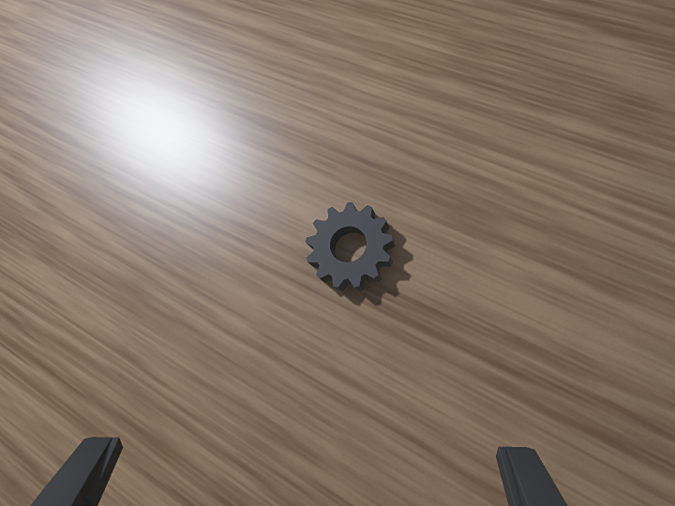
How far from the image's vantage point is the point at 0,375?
0.24 metres

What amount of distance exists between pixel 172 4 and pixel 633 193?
24.8 centimetres

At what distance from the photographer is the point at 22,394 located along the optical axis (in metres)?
0.23

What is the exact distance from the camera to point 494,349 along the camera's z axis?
188 millimetres

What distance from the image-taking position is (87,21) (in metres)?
0.29

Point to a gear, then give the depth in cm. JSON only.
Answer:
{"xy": [360, 265], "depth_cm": 20.1}

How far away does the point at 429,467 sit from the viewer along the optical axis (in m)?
0.18

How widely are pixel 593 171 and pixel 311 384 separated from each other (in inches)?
5.50

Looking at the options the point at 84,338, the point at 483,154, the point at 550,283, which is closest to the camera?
the point at 550,283

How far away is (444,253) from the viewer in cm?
20.3

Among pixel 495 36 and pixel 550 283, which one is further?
pixel 495 36

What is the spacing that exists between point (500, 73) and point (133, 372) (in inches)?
8.14

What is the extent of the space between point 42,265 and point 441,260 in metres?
0.19

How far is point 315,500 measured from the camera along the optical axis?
0.19 m

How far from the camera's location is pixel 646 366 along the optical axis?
0.574ft

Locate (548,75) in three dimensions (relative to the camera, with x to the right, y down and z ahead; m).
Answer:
(0.089, -0.075, 0.213)

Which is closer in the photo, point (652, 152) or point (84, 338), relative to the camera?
point (652, 152)

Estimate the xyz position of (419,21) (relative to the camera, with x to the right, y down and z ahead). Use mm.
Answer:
(38, -108, 235)
